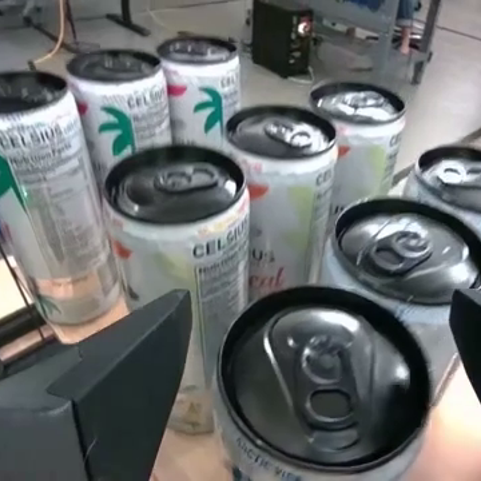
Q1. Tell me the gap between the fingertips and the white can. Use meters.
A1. 0.017 meters

